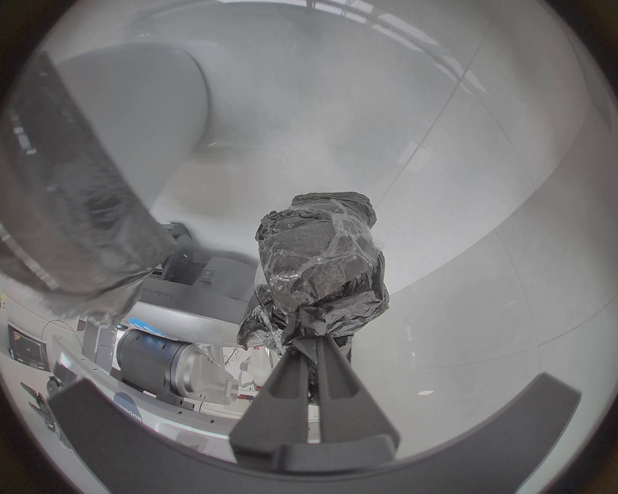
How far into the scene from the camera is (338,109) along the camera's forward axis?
18.2 centimetres

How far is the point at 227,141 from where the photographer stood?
0.209m

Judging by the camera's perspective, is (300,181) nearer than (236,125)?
No

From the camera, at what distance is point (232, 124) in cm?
19.0

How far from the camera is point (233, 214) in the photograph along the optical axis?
0.341 m

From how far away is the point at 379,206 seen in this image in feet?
1.106

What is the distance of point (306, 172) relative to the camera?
269 mm

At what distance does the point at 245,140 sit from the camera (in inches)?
8.38

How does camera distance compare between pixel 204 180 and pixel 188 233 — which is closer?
pixel 204 180

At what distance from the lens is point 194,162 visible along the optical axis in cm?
22.9

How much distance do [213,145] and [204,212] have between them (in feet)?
0.537

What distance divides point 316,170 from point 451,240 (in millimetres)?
496

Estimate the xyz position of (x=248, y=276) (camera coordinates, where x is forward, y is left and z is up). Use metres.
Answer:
(0.395, 0.151, -0.069)

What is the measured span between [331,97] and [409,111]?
114 millimetres

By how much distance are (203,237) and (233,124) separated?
310mm

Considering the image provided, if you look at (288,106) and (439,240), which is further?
(439,240)

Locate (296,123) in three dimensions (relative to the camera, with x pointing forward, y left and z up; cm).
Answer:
(19.7, 1.9, 17.3)

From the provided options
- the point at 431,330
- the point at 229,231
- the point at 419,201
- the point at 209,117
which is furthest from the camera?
the point at 431,330

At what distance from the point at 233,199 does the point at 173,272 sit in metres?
0.214

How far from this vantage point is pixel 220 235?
398 millimetres

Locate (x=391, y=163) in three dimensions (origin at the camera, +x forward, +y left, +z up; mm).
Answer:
(252, -141, 147)

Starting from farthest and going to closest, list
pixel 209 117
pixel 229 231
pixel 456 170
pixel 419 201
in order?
pixel 229 231, pixel 419 201, pixel 456 170, pixel 209 117

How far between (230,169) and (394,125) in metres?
0.270
